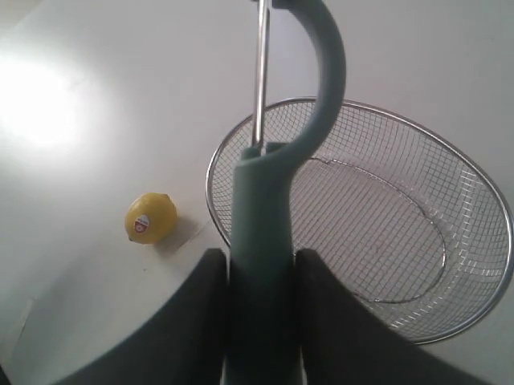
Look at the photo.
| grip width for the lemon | 0.06 m |
